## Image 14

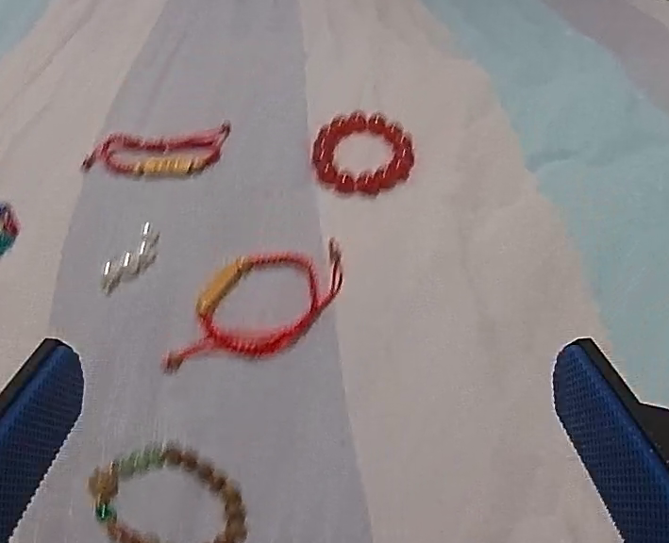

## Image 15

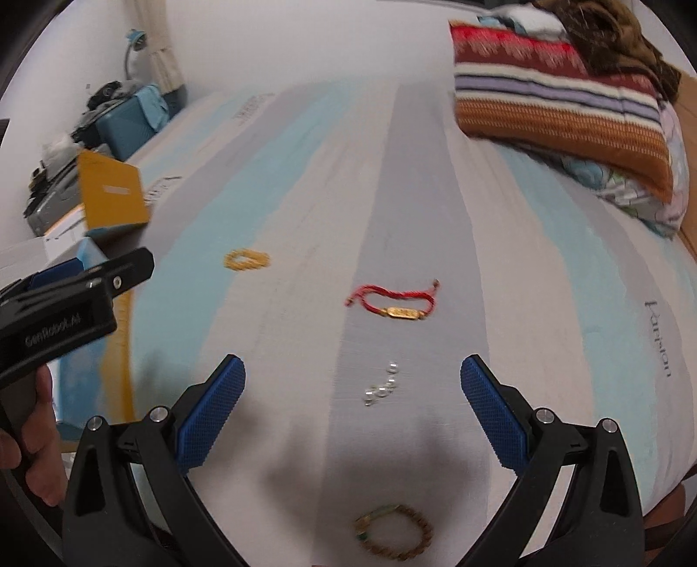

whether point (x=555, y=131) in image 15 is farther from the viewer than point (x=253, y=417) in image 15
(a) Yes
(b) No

(a)

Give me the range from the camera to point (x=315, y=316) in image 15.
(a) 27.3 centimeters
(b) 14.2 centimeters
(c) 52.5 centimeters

(a)

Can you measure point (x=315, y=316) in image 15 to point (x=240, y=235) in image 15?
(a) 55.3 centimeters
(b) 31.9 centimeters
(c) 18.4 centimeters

(c)

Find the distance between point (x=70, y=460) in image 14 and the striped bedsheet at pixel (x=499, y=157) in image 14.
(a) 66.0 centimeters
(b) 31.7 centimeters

(b)

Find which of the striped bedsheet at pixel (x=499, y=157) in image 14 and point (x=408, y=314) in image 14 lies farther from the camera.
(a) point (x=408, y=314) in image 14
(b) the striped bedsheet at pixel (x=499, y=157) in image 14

(b)

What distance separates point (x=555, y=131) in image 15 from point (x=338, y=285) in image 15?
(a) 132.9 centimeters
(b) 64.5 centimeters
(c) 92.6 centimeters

(b)

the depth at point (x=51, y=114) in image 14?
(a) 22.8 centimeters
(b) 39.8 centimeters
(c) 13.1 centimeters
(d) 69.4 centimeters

(b)

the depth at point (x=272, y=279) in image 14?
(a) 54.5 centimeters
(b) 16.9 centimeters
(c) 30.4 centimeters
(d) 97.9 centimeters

(c)

